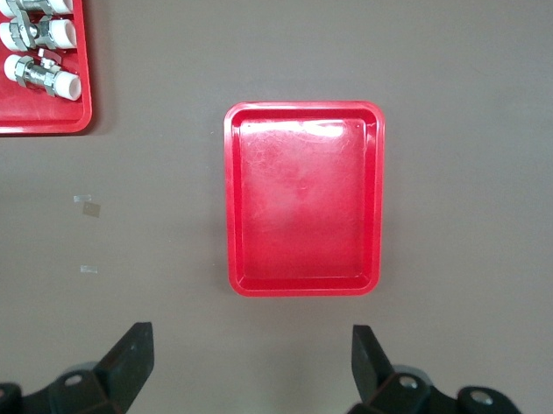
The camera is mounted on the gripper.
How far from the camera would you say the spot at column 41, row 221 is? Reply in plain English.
It's about 0.611 meters away.

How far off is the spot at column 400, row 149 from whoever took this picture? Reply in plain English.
Estimated at 0.589 meters.

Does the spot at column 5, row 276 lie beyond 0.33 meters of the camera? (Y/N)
Y

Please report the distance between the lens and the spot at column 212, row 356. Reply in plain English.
Its depth is about 0.645 meters.

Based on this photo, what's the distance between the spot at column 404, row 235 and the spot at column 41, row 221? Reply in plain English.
Straight line: 0.657 meters.

